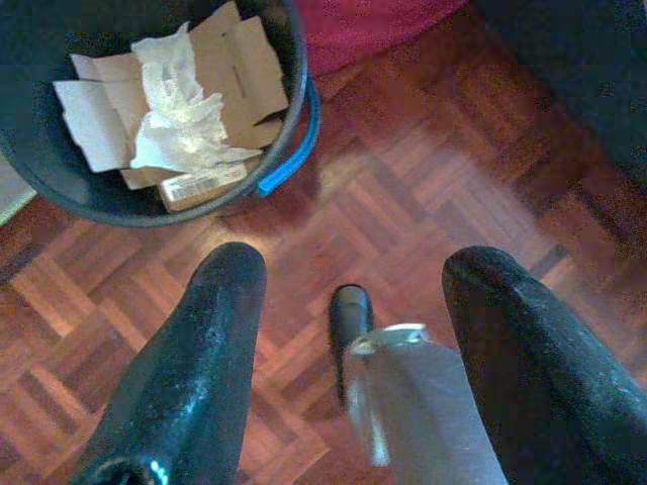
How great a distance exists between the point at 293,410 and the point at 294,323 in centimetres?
13.5

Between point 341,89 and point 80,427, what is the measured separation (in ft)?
2.20

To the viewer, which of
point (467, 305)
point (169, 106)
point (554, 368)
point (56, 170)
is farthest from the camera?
point (169, 106)

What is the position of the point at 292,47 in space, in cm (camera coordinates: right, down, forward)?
(-2.8, -17.8, 37.1)

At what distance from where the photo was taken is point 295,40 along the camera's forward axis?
0.36m

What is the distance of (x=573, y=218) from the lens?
654mm

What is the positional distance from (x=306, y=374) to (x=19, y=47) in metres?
0.54

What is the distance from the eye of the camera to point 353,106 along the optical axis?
0.65 metres

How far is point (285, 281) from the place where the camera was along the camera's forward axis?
63.9cm

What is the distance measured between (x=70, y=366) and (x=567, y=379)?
0.73 metres

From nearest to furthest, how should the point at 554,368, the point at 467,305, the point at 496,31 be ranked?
the point at 554,368, the point at 467,305, the point at 496,31

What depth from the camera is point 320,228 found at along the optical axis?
64.3 cm

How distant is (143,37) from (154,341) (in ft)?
1.74

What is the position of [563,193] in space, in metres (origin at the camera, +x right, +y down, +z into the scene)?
(0.393, -0.078, 0.654)

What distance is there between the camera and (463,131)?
2.141 ft

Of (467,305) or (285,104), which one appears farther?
(285,104)

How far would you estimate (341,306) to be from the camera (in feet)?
2.05

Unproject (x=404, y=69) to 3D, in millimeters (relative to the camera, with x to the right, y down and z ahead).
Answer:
(133, -278, 652)

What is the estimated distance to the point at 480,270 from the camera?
0.09 m

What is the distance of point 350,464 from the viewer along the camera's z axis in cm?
62.8

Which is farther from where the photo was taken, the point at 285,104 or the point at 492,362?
the point at 285,104

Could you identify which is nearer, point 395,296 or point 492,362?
point 492,362

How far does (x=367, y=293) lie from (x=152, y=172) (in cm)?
36.0
